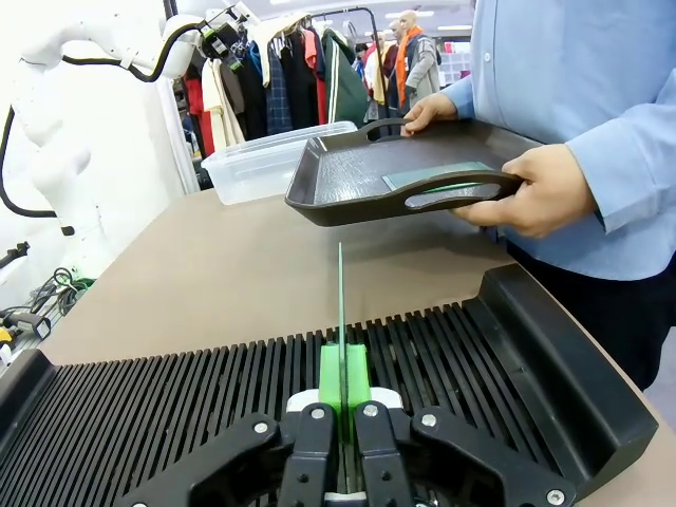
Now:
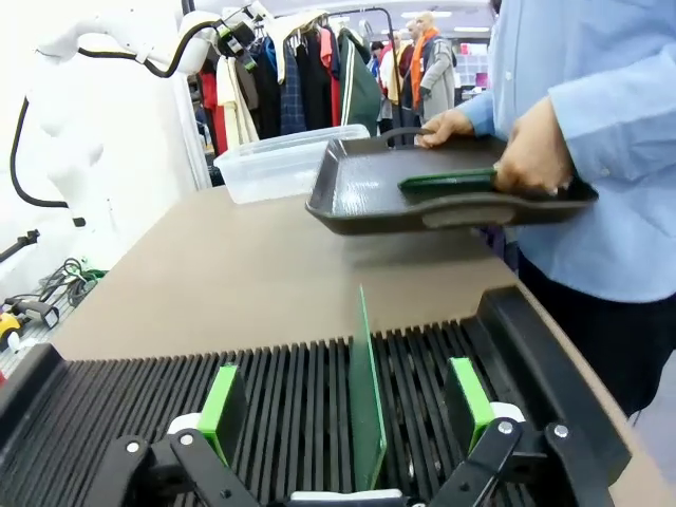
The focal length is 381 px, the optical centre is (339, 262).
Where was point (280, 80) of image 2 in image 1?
[265, 83]
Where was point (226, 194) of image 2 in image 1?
[215, 197]
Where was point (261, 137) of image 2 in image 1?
[247, 139]
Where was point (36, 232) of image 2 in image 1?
[26, 245]
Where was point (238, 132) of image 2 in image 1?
[225, 137]
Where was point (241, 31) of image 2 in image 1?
[225, 32]
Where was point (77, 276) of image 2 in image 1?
[68, 285]
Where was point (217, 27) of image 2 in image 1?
[201, 29]
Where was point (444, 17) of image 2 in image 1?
[427, 16]
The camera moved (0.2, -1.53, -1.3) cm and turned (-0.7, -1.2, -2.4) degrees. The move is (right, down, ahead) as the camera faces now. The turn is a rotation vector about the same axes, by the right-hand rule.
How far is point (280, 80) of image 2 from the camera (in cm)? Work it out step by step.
Match in image 1: (265, 83)
Lens distortion: too large to triangulate
Depth ≈ 175.8 cm
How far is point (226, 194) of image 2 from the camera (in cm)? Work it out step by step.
Match in image 1: (215, 197)
Lens distortion: small
With the camera's turn undone = (215, 197) rotated by (0.7, 1.2, 2.4) degrees = (226, 188)
Parallax in y = 188 − 194 = -6 px, too small to triangulate
Depth ≈ 90.2 cm
